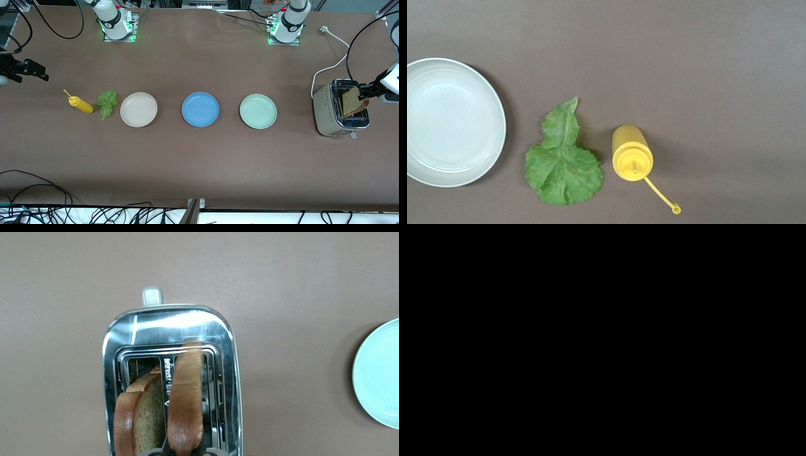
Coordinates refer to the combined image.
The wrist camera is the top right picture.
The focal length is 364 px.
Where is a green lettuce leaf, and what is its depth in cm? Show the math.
Pixel: (563, 161)
Endpoints: (545, 118), (574, 203)
Size in pixels = sqrt((574 - 545)^2 + (203 - 118)^2) = 90 px
Physical size ≈ 14.2 cm
Depth = focal length * physical size / size in pixels = 364 * 14.2 / 90 = 57.4 cm
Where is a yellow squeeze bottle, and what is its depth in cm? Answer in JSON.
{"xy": [631, 154], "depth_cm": 41.4}
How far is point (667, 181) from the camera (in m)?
0.57
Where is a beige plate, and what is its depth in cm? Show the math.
Pixel: (442, 122)
Endpoints: (441, 58), (441, 187)
Size in pixels = 187 - 58 = 129 px
Physical size ≈ 19.8 cm
Depth = focal length * physical size / size in pixels = 364 * 19.8 / 129 = 55.9 cm
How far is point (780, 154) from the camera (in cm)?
55.7
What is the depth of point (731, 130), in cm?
55.4
